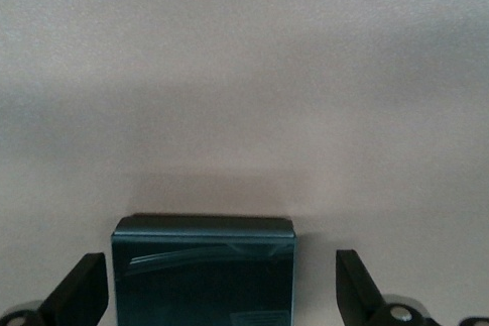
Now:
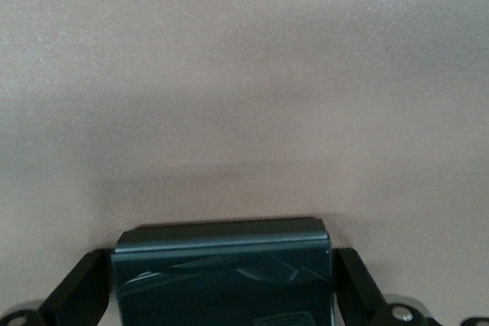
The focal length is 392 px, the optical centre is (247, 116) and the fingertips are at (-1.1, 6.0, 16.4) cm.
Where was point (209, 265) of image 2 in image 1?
[194, 255]
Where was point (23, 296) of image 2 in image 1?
[30, 265]
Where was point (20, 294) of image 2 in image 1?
[28, 264]
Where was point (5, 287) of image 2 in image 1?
[15, 256]
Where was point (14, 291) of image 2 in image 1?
[22, 260]
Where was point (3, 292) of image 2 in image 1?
[12, 260]
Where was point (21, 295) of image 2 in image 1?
[29, 265]
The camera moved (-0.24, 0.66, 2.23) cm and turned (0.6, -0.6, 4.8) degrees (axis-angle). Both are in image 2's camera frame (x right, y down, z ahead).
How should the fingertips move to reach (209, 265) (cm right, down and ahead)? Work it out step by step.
In image 1: (194, 255)
Lens distortion: small
Without the rotation = (194, 255) rotated by (-0.6, 0.6, -4.8) degrees = (210, 263)
Parallax in y = 263 - 265 = -2 px, too small to triangulate
Depth by eye ≈ 12.5 cm
Right of the camera = (x - centre x) × depth / focal length = (209 - 247) × 12.5 / 392 = -1.2 cm
Down from the camera = (y - centre y) × depth / focal length = (265 - 116) × 12.5 / 392 = 4.8 cm
From the fingertips = (right, down, depth) - fingertips = (-1.2, 4.8, 12.5) - (-1.1, 6.0, 16.4) = (-0.1, -1.2, -3.9) cm
If I closed now, would that point be between the fingertips? maybe
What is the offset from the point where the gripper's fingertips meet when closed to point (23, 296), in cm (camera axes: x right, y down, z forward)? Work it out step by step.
In image 1: (30, 265)
Lens distortion: small
Without the rotation = (30, 265) rotated by (-0.6, 0.6, -4.8) degrees = (48, 286)
Parallax in x = 48 - 23 = 25 px
Pixels from centre = 48 - 247 = -199 px
Depth = (focal length × move right - pixels from centre × move ahead) / parallax = (392 × (-0.24) - (-199) × 2.23) / 25 = (-94.08 - (-443.77)) / 25 = 349.69 / 25 = 14.0 cm
Right of the camera = (x - centre x) × depth / focal length = (23 - 247) × 14.0 / 392 = -8.0 cm
Down from the camera = (y - centre y) × depth / focal length = (296 - 116) × 14.0 / 392 = 6.4 cm
From the fingertips = (right, down, depth) - fingertips = (-8.0, 6.4, 14.0) - (-1.1, 6.0, 16.4) = (-6.9, 0.4, -2.4) cm
If I closed now, would that point be between the fingertips? no
